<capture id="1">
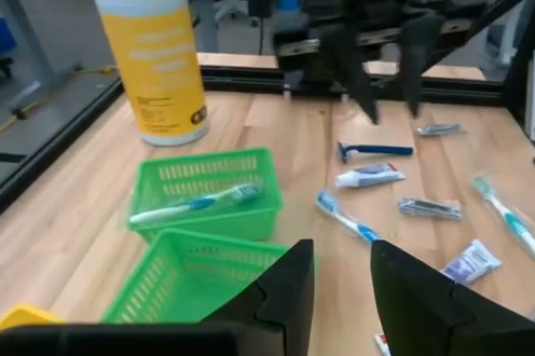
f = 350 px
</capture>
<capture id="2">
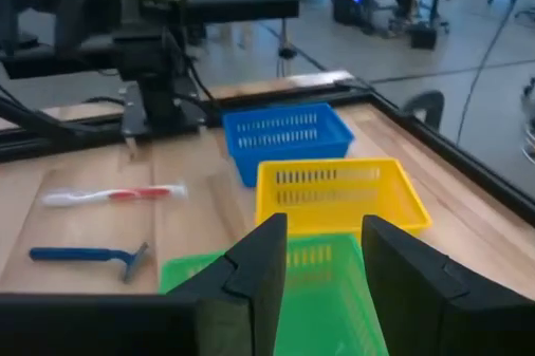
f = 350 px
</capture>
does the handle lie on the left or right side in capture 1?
right
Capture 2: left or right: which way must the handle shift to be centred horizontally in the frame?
right
